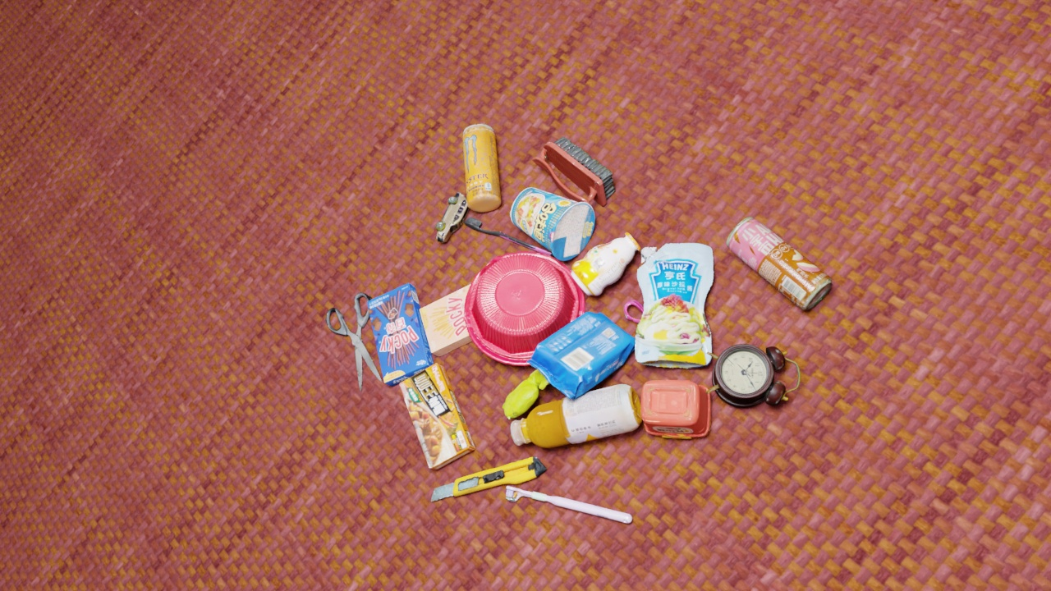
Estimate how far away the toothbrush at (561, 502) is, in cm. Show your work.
Edges: (505, 492), (632, 517)
Physical size across the view ≈ 18.5 cm
Size in pixels = √((632 − 505)² + (517 − 492)²) = 129 px
Focal length ≈ 750 px
Distance = focal length × physical size ÷ size in pixels = 750 × 18.5 ÷ 129 = 107.6 cm
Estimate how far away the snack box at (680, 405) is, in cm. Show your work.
Edges: (640, 409), (711, 409)
Physical size across the view ≈ 9.7 cm
Size in pixels = 711 − 640 = 71 px
Distance = focal length × physical size ÷ size in pixels = 750 × 9.7 ÷ 71 = 102.5 cm
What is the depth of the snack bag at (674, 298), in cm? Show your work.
Edges: (675, 243), (673, 368)
Physical size across the view ≈ 18.1 cm
Size in pixels = √((675 − 673)² + (368 − 243)²) = 125 px
Distance = focal length × physical size ÷ size in pixels = 750 × 18.1 ÷ 125 = 108.6 cm
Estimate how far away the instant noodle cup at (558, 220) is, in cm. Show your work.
Edges: (519, 192), (586, 246)
Physical size across the view ≈ 13.6 cm
Size in pixels = √((586 − 519)² + (246 − 192)²) = 86 px
Distance = focal length × physical size ÷ size in pixels = 750 × 13.6 ÷ 86 = 118.6 cm
